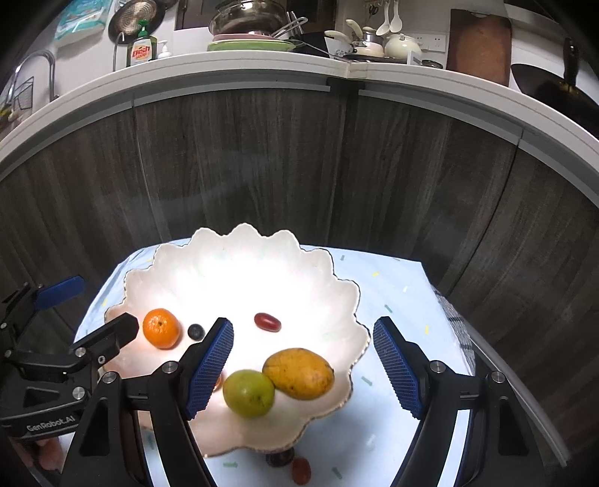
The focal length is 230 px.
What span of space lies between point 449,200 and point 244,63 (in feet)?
1.346

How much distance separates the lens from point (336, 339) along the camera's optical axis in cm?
22.8

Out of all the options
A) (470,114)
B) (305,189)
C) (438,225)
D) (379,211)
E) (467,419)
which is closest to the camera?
(467,419)

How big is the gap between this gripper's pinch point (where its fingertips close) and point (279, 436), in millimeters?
101

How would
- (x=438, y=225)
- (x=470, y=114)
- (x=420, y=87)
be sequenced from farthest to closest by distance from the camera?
(x=438, y=225) → (x=420, y=87) → (x=470, y=114)

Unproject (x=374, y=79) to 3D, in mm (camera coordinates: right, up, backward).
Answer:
(134, 335, -322)

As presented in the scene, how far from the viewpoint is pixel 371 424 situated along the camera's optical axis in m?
0.184

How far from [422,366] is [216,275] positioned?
0.284m

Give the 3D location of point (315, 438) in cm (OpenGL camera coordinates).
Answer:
(1.1, -17.5, -17.3)

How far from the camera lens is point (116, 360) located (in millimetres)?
154

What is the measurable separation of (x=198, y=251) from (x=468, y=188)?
0.408 m

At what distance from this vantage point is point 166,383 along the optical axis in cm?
6.1

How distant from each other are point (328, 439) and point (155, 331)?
21.1cm

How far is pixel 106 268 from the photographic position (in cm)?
36.7

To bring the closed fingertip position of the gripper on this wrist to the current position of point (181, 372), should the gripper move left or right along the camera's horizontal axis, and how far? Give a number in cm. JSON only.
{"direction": "left", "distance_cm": 4.6}

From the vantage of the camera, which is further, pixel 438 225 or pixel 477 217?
pixel 438 225

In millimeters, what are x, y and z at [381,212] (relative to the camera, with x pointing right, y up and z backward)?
(165, 96, -464)

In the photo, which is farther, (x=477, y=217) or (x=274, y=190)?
(x=274, y=190)

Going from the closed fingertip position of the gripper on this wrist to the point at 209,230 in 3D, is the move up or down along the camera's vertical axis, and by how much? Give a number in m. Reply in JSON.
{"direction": "up", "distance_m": 0.074}

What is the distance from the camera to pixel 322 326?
0.834 ft

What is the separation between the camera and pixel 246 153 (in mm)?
408

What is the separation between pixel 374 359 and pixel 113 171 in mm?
498

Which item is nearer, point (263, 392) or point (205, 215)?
point (263, 392)

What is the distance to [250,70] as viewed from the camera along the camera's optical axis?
0.966 feet

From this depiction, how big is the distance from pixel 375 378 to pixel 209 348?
208 millimetres

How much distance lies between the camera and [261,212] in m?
0.512

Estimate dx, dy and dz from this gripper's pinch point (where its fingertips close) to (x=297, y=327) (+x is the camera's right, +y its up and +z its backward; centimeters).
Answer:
(-0.8, -4.7, -13.9)
